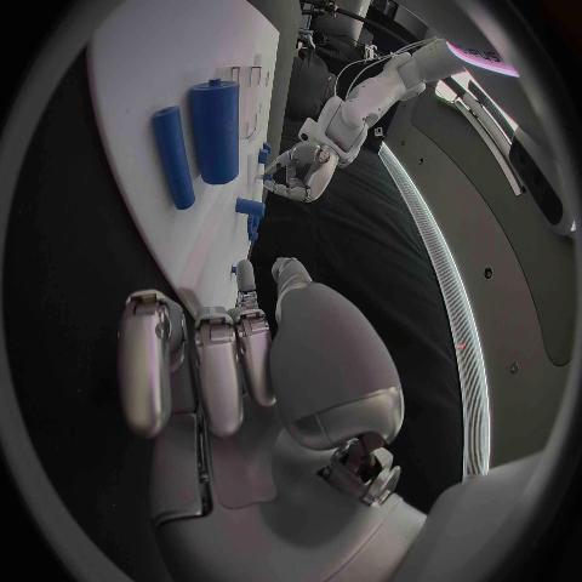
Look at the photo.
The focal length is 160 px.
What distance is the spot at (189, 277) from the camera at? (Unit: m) Approx. 0.115 meters.
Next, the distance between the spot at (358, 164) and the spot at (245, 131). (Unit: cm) Approx. 264.1 centimeters.
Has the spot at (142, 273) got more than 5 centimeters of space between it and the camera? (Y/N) Y.
